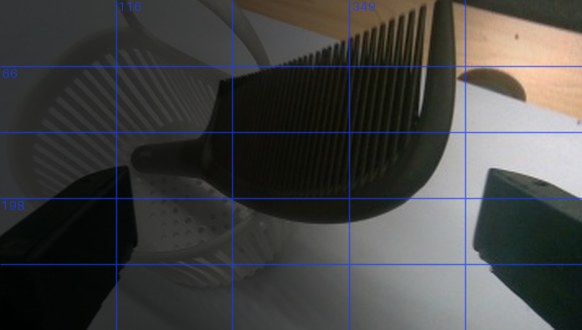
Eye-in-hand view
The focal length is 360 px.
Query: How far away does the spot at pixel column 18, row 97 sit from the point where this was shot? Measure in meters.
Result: 0.295
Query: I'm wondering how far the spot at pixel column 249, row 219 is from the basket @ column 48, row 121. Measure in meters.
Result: 0.138
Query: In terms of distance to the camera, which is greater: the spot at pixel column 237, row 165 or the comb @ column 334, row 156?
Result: spot at pixel column 237, row 165
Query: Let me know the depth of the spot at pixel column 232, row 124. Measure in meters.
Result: 0.139
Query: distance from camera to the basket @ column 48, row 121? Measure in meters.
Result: 0.185
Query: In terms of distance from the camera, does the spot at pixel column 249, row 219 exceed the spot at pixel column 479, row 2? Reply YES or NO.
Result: NO.
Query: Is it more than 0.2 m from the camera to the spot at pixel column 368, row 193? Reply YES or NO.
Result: NO.
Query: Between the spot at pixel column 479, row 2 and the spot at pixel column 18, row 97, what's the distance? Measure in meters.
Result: 1.229
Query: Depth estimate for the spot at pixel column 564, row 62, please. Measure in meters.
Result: 0.274
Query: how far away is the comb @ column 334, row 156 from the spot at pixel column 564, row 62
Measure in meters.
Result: 0.273
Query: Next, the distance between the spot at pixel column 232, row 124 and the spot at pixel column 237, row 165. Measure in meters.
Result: 0.019
